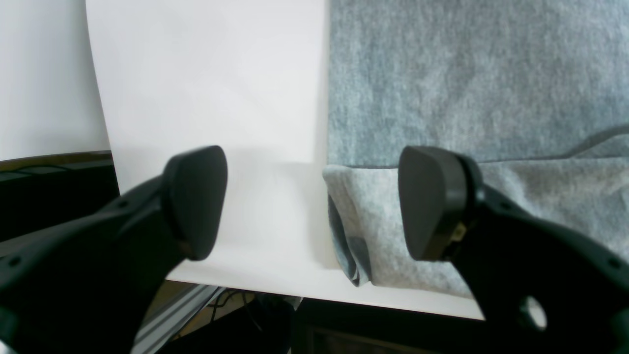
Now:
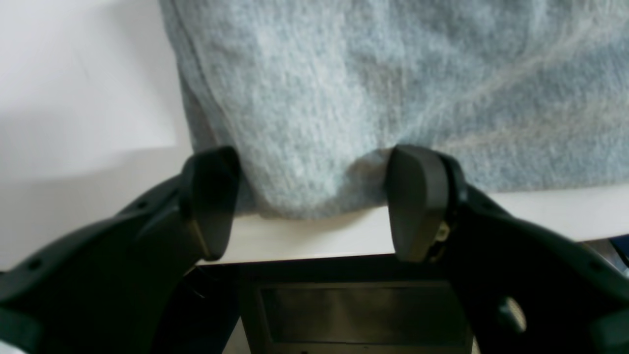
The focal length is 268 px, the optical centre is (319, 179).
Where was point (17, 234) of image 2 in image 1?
[200, 264]
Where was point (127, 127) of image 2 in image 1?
[286, 216]
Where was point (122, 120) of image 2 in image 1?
[285, 212]
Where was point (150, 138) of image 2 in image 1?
[297, 223]
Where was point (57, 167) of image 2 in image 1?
[240, 231]
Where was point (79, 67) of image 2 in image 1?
[270, 184]
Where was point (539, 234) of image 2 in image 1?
on the gripper
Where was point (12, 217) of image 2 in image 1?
hidden
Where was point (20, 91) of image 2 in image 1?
[234, 190]
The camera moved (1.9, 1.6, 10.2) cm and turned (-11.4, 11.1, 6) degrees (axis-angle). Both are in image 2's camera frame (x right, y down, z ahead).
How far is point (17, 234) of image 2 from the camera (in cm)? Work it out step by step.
In image 1: (200, 264)
Lens distortion: too large to triangulate
Depth by eye ≈ 16.4 cm
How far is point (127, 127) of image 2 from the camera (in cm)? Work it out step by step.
In image 1: (286, 216)
Lens distortion: small
With the camera's turn undone = (286, 216) rotated by (11.4, -11.1, -6) degrees = (233, 169)
Parallax in x = 233 − 127 = 106 px
Pixels from centre = 233 − 319 = -86 px
Depth = (focal length × move right − pixels from centre × move ahead) / parallax = (268 × 1.9 − (-86) × 10.2) / 106 = (509.2 − (-877.2)) / 106 = 1386.4 / 106 = 13.1 cm
